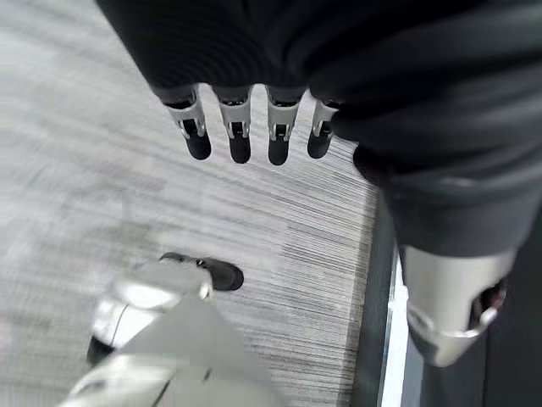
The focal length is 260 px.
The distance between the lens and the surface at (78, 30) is 56 centimetres.
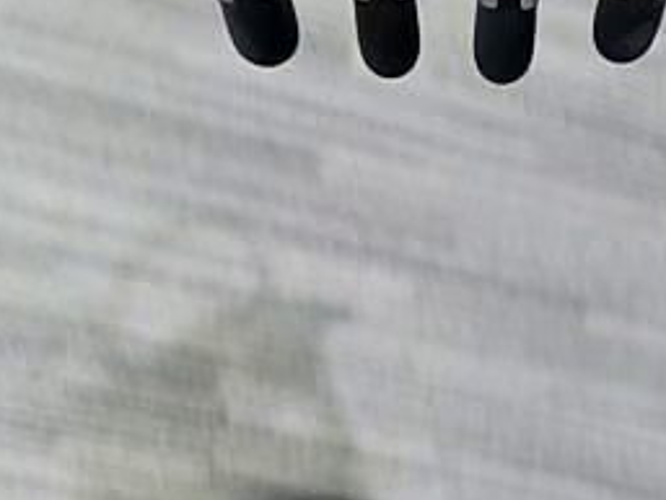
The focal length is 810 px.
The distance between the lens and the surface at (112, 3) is 74 centimetres.
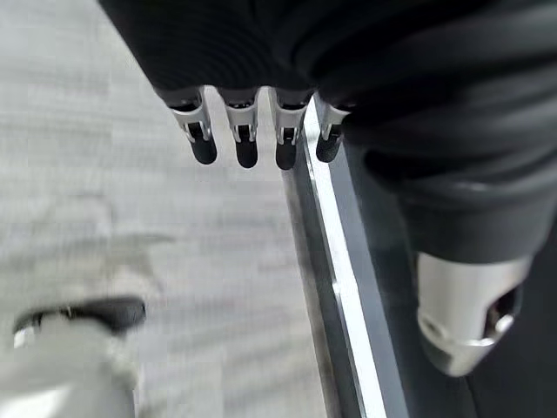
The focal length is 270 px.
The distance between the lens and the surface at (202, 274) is 59 centimetres.
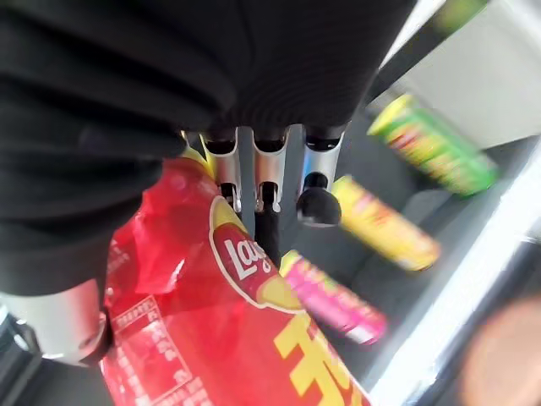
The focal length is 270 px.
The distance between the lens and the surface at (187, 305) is 8 centimetres.
